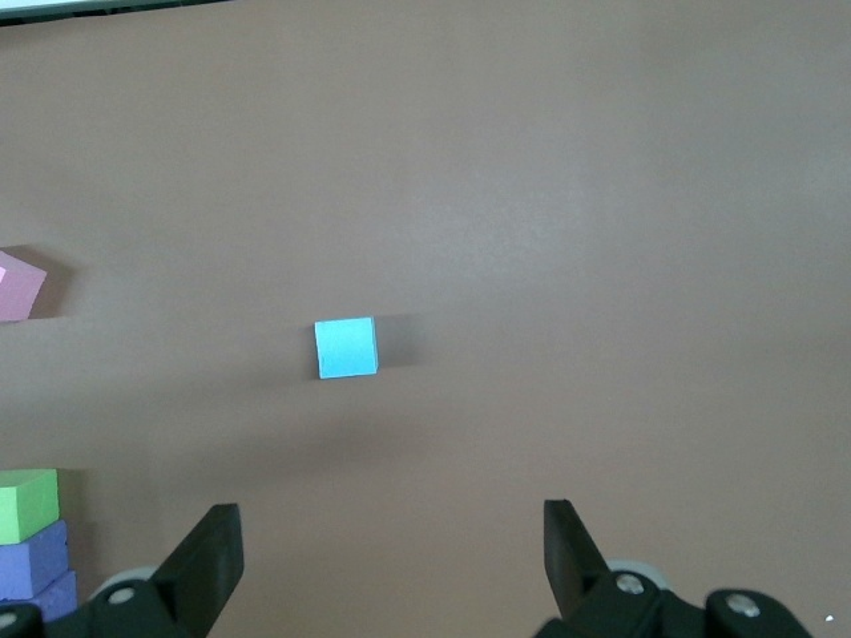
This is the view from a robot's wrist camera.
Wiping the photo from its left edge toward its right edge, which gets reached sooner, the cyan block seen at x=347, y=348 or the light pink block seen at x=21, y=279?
the light pink block

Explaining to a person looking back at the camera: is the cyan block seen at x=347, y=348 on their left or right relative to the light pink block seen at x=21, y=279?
left

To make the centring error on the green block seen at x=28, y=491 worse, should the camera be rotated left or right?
right

